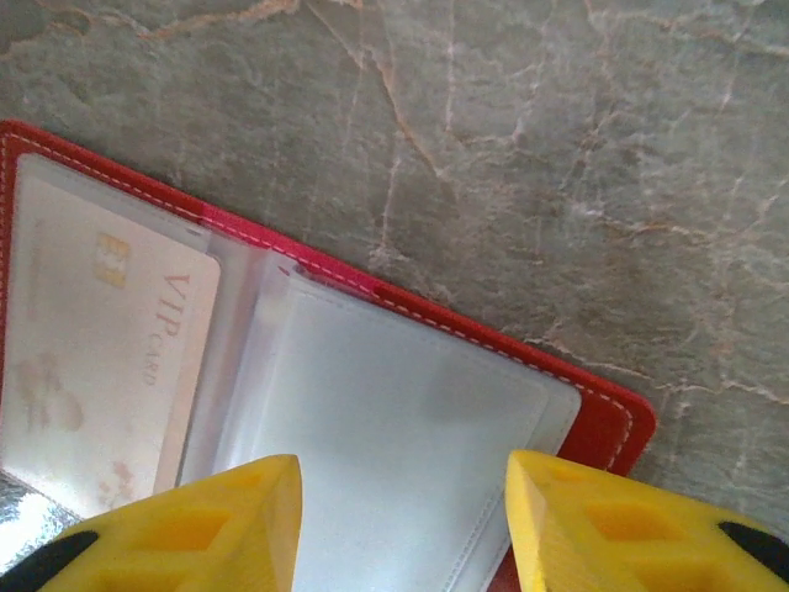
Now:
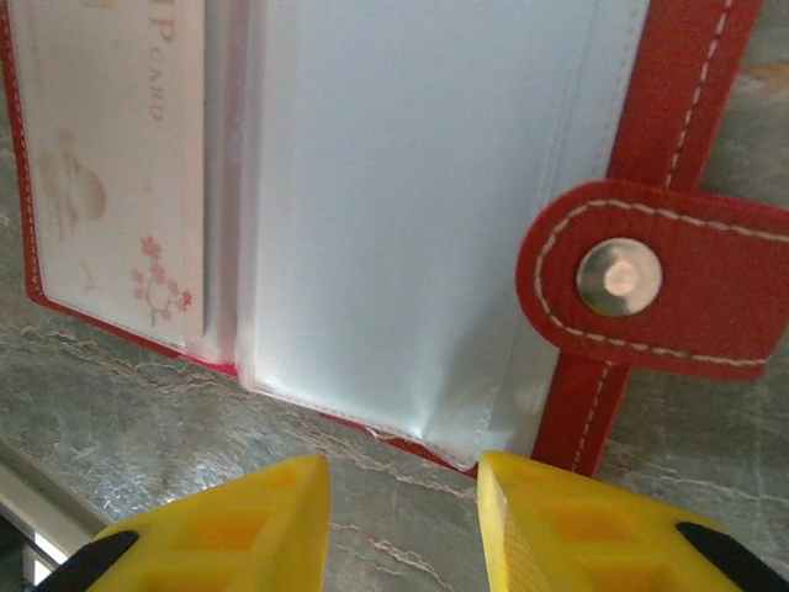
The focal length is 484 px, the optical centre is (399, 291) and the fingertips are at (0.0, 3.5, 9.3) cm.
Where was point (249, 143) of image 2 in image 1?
[232, 418]
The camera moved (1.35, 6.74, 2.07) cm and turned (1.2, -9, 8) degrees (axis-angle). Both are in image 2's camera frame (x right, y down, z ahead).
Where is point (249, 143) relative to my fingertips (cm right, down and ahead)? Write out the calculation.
Same point in image 1: (232, 418)
Lens distortion: small
Corrected for the turn = (232, 418) rotated by (-1.2, 9, -8) degrees = (331, 440)
Disparity in y = 440 - 143 = 297 px
Pixels from centre = 440 - 291 = 149 px
Depth = (focal length * move down - pixels from centre * move ahead) / disparity = (484 * 6.74 - 149 * 2.07) / 297 = (3262.16 - 308.43) / 297 = 2953.73 / 297 = 9.9 cm
Right of the camera = (x - centre x) * depth / focal length = (249 - 399) * 9.9 / 484 = -3.1 cm
Down from the camera = (y - centre y) * depth / focal length = (143 - 291) * 9.9 / 484 = -3.0 cm
Offset = (right, down, depth) - fingertips = (-3.1, -3.0, 9.9) - (0.0, 3.5, 9.3) = (-3.1, -6.5, 0.6) cm
Is that point where the fingertips would close? no
